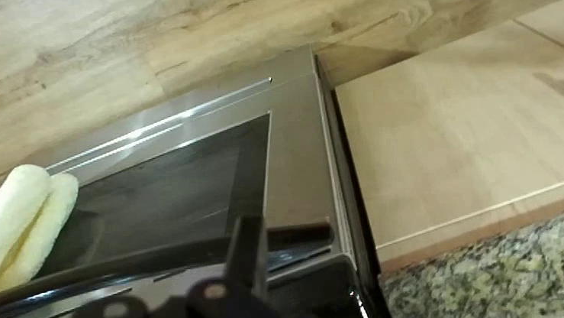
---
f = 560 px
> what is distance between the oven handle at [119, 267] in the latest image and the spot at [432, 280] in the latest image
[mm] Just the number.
304
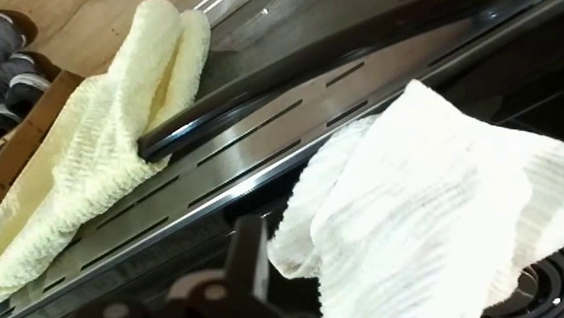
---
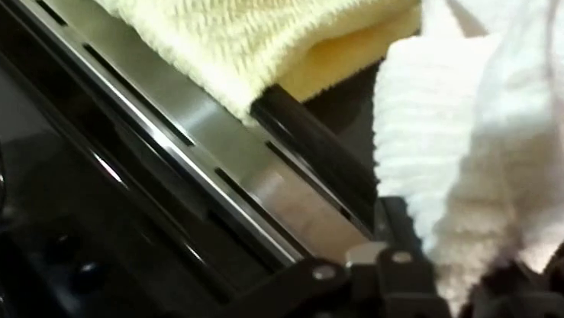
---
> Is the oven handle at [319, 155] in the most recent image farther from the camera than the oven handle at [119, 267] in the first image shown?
no
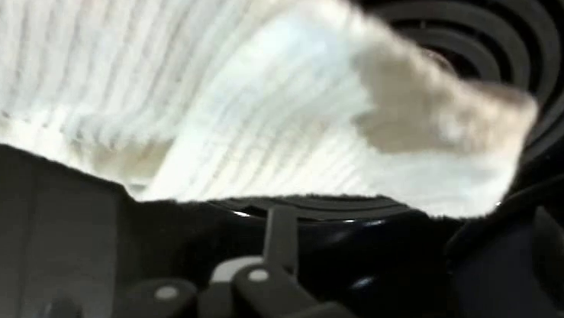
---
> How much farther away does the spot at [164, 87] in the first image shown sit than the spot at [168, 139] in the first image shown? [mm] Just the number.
240
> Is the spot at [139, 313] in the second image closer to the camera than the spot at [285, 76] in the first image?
yes
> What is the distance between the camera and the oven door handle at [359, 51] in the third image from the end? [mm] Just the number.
404
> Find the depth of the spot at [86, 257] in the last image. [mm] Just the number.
325
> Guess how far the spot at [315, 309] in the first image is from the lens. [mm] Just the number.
483
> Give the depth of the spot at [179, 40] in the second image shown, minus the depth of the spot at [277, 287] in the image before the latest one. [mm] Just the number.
620
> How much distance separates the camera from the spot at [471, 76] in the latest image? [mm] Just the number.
219
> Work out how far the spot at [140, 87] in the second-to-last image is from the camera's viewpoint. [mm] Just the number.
396
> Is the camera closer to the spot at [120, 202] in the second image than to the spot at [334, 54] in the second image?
no
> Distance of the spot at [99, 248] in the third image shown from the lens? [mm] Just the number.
420
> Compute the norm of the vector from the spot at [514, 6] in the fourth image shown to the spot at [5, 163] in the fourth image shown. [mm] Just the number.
213
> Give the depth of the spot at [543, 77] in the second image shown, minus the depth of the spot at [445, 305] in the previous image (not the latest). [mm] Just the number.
229
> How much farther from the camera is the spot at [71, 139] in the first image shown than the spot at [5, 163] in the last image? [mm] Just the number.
1151
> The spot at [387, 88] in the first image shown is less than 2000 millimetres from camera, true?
yes
